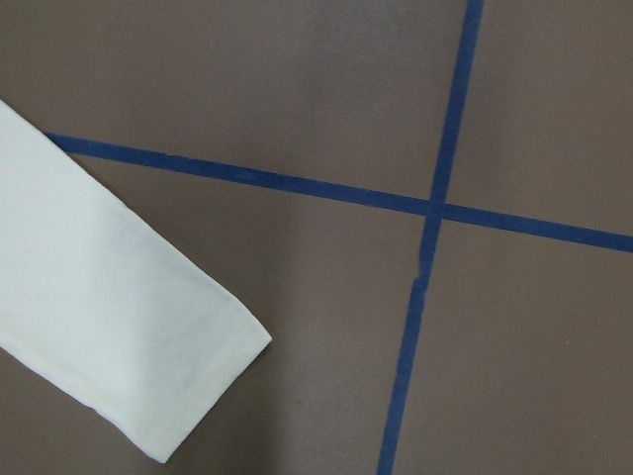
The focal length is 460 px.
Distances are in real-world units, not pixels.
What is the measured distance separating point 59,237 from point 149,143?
0.084 meters

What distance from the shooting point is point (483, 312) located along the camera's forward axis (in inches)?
11.71

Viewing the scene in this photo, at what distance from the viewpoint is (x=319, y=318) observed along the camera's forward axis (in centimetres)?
30.0

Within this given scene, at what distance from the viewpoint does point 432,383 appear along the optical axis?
11.89 inches

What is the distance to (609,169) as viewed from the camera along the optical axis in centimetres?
28.9

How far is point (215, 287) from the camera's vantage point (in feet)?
0.963

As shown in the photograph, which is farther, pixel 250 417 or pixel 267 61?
pixel 250 417

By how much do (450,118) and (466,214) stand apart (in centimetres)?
6.1

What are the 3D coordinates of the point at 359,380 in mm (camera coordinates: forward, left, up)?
(303, -28, -96)

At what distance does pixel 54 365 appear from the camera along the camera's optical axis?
0.300 meters

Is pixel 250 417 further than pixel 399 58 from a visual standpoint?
Yes

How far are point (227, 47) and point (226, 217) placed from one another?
0.349 ft

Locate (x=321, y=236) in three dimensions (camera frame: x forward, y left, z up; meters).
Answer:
(0.295, -0.003, 0.000)

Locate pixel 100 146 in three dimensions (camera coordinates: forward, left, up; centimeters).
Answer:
(29.1, 13.8, 5.7)

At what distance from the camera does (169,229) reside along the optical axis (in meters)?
0.297

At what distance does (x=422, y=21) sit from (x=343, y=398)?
246mm

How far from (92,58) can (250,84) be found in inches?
3.97

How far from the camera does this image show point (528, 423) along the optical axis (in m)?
0.304

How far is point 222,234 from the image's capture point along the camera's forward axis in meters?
0.296

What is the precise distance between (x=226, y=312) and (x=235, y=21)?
18.3 cm
